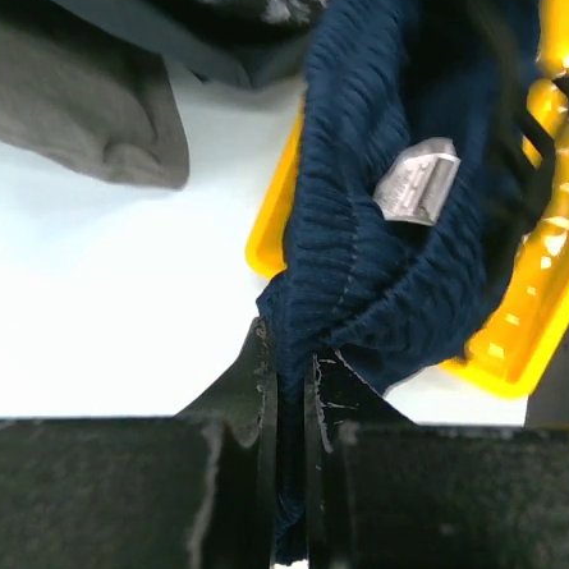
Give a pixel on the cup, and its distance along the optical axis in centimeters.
No cup in view, so I can't say.
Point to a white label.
(414, 180)
